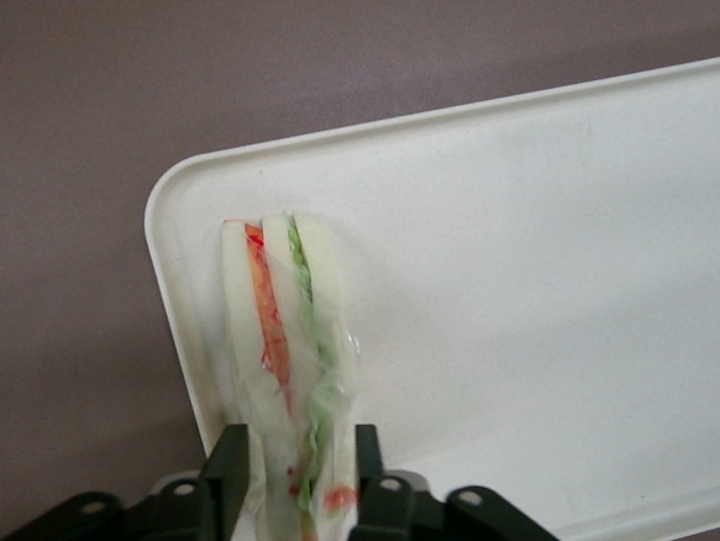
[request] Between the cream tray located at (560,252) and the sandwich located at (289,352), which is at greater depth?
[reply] The more distant is the cream tray.
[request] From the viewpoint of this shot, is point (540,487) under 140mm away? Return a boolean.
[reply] false
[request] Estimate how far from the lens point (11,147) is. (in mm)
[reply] Roughly 230mm from the viewpoint.
